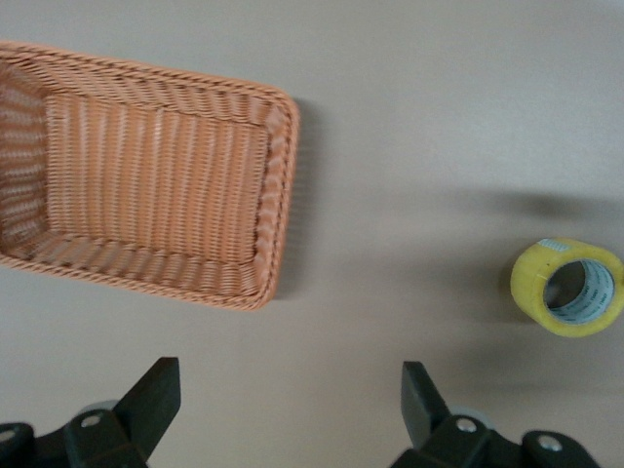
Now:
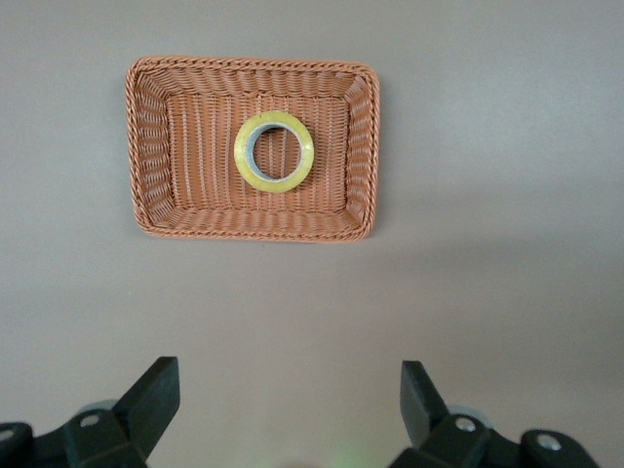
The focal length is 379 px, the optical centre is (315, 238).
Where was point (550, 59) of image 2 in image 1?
[532, 115]
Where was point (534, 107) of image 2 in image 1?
[505, 172]
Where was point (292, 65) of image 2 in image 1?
[189, 79]
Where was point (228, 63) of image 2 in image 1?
[109, 65]
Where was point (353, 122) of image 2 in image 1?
[271, 159]
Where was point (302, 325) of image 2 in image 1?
[190, 389]
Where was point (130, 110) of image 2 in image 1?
out of view
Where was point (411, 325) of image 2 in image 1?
[321, 409]
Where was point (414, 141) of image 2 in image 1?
[349, 192]
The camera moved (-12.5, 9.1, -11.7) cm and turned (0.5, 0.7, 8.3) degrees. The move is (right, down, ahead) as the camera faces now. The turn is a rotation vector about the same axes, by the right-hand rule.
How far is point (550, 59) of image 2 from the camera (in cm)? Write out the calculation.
In image 1: (532, 115)
Lens distortion: small
With the camera's turn undone = (532, 115) rotated by (-0.5, -0.7, -8.3) degrees = (506, 90)
Shift in x = 506 - 550 = -44 px
Pixels from centre = 506 - 315 = 191 px
Depth = (focal length * move right - pixels from centre * move ahead) / shift = (379 * (-12.5) - 191 * (-11.7)) / (-44) = (-4737.5 - (-2234.7)) / (-44) = -2502.8 / (-44) = 56.9 cm
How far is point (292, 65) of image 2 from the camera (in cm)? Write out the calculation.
In image 1: (189, 79)
Lens distortion: small
With the camera's turn undone = (189, 79) rotated by (-0.5, -0.7, -8.3) degrees = (163, 102)
Shift in x = 163 - 292 = -129 px
Pixels from centre = 163 - 315 = -152 px
Depth = (focal length * move right - pixels from centre * move ahead) / shift = (379 * (-12.5) - (-152) * (-11.7)) / (-129) = (-4737.5 - 1778.4) / (-129) = -6515.9 / (-129) = 50.5 cm
